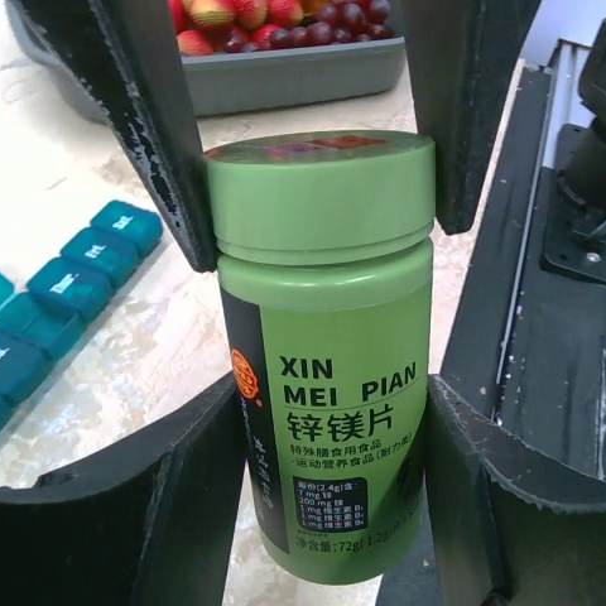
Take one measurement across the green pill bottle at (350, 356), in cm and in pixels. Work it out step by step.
True size ≈ 4.5 cm
Opposite edges: (233, 361), (427, 354)
Size in pixels = sqrt((427 - 233)^2 + (361 - 354)^2) = 194 px
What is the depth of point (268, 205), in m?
0.087
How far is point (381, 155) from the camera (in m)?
0.087
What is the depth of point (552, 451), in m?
0.286
